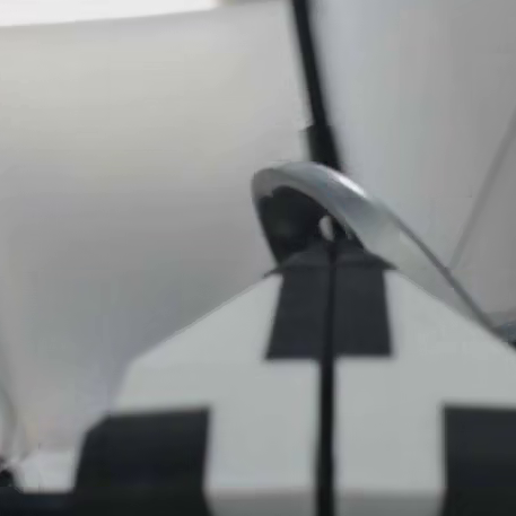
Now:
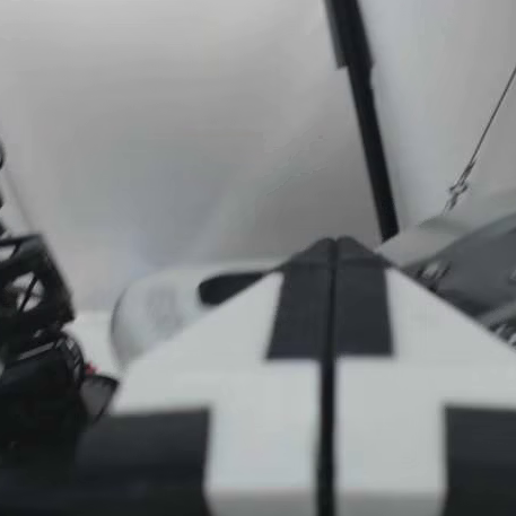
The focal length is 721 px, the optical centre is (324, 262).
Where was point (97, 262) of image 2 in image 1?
[61, 402]
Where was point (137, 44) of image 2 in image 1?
[112, 186]
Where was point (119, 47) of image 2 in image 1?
[94, 189]
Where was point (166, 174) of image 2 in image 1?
[135, 312]
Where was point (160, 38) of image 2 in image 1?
[135, 181]
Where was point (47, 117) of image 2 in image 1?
[20, 256]
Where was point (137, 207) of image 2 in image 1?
[104, 345]
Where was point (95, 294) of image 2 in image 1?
[57, 436]
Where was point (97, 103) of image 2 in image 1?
[70, 242]
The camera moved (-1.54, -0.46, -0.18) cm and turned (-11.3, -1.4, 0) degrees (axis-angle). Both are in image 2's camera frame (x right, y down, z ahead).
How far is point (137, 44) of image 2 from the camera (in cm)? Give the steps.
Match in image 1: (112, 186)
Lens distortion: small
Without the rotation = (112, 186) rotated by (11.3, 1.4, 0) degrees = (123, 38)
Parallax in x = 123 - 137 = -14 px
Pixels from centre = 123 - 324 = -201 px
Depth = (focal length * move right - pixels from centre * move ahead) / parallax = (721 * (-1.54) - (-201) * (-0.18)) / (-14) = (-1110.34 - 36.18) / (-14) = -1146.52 / (-14) = 81.9 cm
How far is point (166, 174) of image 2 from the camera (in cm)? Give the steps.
Match in image 1: (135, 312)
Lens distortion: small
Without the rotation = (135, 312) rotated by (11.3, 1.4, 0) degrees = (153, 169)
Parallax in x = 153 - 166 = -13 px
Pixels from centre = 153 - 324 = -171 px
Depth = (focal length * move right - pixels from centre * move ahead) / parallax = (721 * (-1.54) - (-171) * (-0.18)) / (-13) = (-1110.34 - 30.78) / (-13) = -1141.12 / (-13) = 87.8 cm
